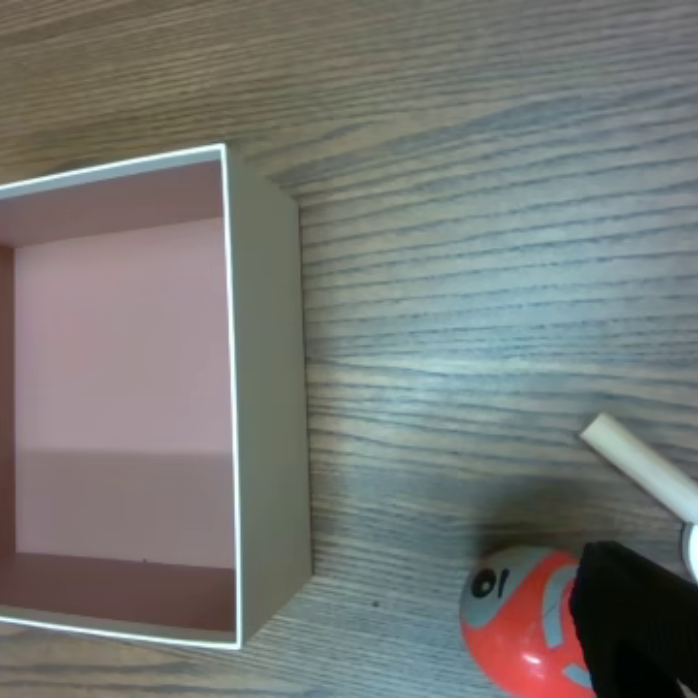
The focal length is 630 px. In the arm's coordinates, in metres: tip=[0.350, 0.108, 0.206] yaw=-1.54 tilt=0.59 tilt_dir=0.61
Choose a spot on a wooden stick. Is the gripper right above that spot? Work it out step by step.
Wooden stick: at (662, 477)
Where the gripper would land: (423, 446)
Offset right in the image ≈ 0.095 m
Offset up in the image ≈ -0.007 m
Image right, in the arm's axes = (cos(yaw), sin(yaw)) = (cos(-1.54), sin(-1.54)) = (0.031, -1.000)
Image up, in the arm's axes = (-sin(yaw), cos(yaw)) = (1.000, 0.031)
Move = offset right × image right + offset up × image up = 0.095 × (0.031, -1.000) + (-0.007) × (1.000, 0.031) = (-0.004, -0.095) m
Target = tip + move = (0.350, 0.108) + (-0.004, -0.095) = (0.346, 0.013) m
Length of the move = √((-0.004)² + (-0.095)²) = 0.095 m
Lined up (within 0.02 m)? 0.095 ≥ 0.02, so no
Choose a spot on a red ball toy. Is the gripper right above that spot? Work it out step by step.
Red ball toy: at (518, 631)
Where the gripper would land: (423, 446)
Offset right in the image ≈ 0.039 m
Offset up in the image ≈ -0.058 m
Image right, in the arm's axes = (cos(yaw), sin(yaw)) = (cos(-1.54), sin(-1.54)) = (0.031, -1.000)
Image up, in the arm's axes = (-sin(yaw), cos(yaw)) = (1.000, 0.031)
Move = offset right × image right + offset up × image up = 0.039 × (0.031, -1.000) + (-0.058) × (1.000, 0.031) = (-0.057, -0.041) m
Target = tip + move = (0.350, 0.108) + (-0.057, -0.041) = (0.293, 0.067) m
Length of the move = √((-0.057)² + (-0.041)²) = 0.070 m
Lined up (within 0.02 m)? 0.070 ≥ 0.02, so no
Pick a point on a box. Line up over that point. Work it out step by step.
Box: at (92, 410)
Where the gripper would land: (423, 446)
Offset right in the image ≈ -0.188 m
Offset up in the image ≈ 0.013 m
Image right, in the arm's axes = (cos(yaw), sin(yaw)) = (cos(-1.54), sin(-1.54)) = (0.031, -1.000)
Image up, in the arm's axes = (-sin(yaw), cos(yaw)) = (1.000, 0.031)
Move = offset right × image right + offset up × image up = -0.188 × (0.031, -1.000) + 0.013 × (1.000, 0.031) = (0.007, 0.188) m
Target = tip + move = (0.350, 0.108) + (0.007, 0.188) = (0.357, 0.296) m
Length of the move = √(0.007² + 0.188²) = 0.188 m
Lined up already (within 0.02 m)? 0.188 ≥ 0.02, so no
